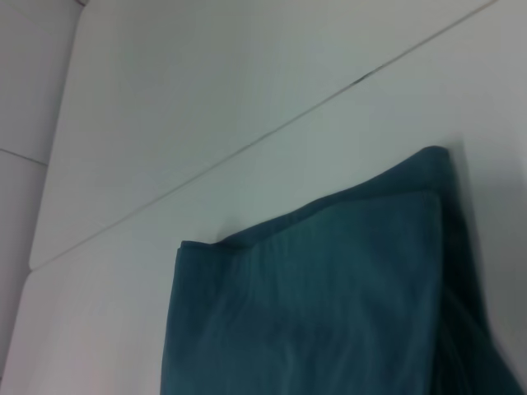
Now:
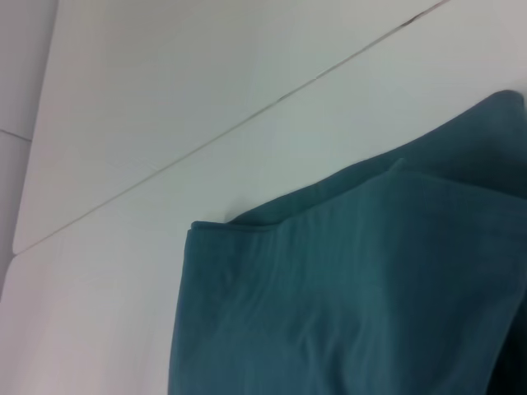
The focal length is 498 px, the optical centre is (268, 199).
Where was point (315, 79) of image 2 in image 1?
[292, 124]
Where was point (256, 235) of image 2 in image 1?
[236, 257]
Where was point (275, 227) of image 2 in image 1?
[251, 250]
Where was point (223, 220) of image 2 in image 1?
[211, 243]
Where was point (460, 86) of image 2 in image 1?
[401, 139]
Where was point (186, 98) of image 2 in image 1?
[186, 134]
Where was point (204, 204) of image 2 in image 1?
[196, 228]
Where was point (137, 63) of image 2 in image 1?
[145, 100]
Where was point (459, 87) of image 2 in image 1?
[400, 139]
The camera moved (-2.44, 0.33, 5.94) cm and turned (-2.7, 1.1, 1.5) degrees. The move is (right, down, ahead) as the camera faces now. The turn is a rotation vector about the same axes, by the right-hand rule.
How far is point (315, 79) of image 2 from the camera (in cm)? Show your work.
In image 1: (292, 124)
Lens distortion: small
Corrected for the turn = (292, 124) rotated by (2.7, -1.1, -1.5) degrees = (280, 99)
Disparity in x = 280 − 315 = -35 px
Pixels from centre = 280 − 268 = 12 px
Depth = (focal length × move right − pixels from centre × move ahead) ÷ disparity = (498 × (-2.44) − 12 × 5.94) ÷ (-35) = (-1215.12 − 71.28) ÷ (-35) = -1286.4 ÷ (-35) = 36.8 cm
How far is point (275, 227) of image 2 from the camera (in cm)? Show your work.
In image 1: (251, 250)
Lens distortion: small
Corrected for the turn = (251, 250) rotated by (2.7, -1.1, -1.5) degrees = (243, 227)
Disparity in x = 243 − 275 = -32 px
Pixels from centre = 243 − 268 = -25 px
Depth = (focal length × move right − pixels from centre × move ahead) ÷ disparity = (498 × (-2.44) − (-25) × 5.94) ÷ (-32) = (-1215.12 − (-148.5)) ÷ (-32) = -1066.62 ÷ (-32) = 33.3 cm
